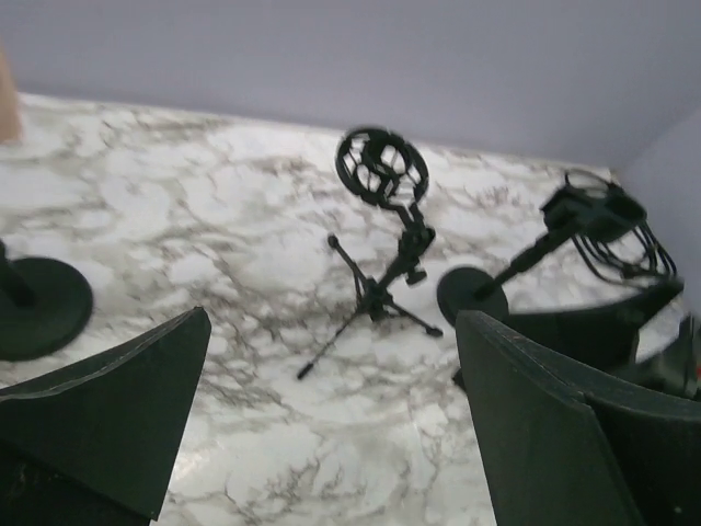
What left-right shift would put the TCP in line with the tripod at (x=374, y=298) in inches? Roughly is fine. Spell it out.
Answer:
One inch to the right.
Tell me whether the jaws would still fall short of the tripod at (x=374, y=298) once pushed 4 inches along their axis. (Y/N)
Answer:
Y.
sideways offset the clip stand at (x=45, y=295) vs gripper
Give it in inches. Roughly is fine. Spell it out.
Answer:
Twelve inches to the left.
